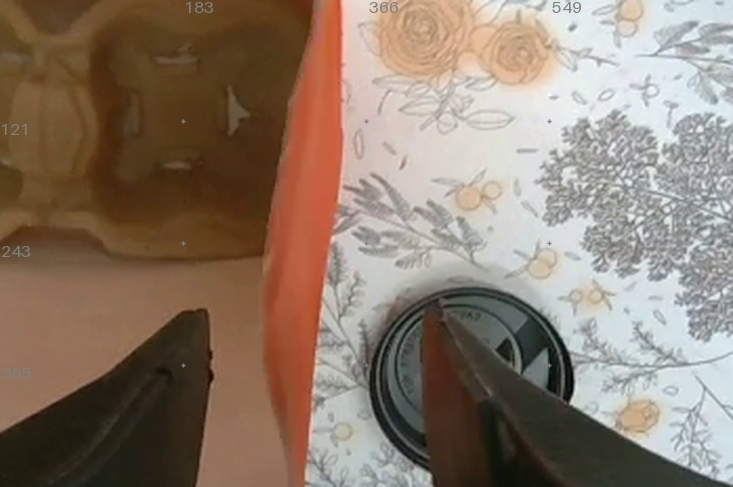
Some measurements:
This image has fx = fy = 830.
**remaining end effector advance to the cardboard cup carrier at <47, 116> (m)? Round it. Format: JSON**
{"answer_m": 0.14}

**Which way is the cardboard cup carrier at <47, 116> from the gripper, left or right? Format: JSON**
{"answer": "left"}

